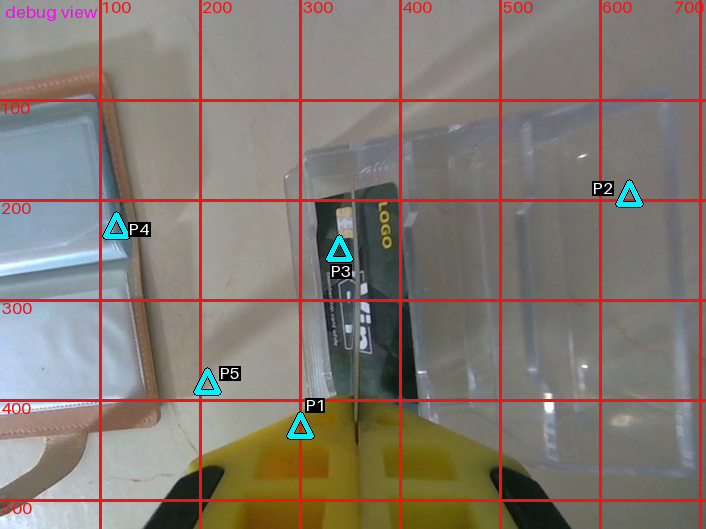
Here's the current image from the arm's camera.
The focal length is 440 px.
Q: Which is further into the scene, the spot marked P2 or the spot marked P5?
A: The spot marked P5, by depth.
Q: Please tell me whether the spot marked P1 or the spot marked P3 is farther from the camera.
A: The more distant is the spot marked P3.
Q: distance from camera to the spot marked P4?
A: Somewhere near 18.3 cm.
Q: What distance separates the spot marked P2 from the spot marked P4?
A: ~21.0 cm
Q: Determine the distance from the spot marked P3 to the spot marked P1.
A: My estimate is 6.0 cm.
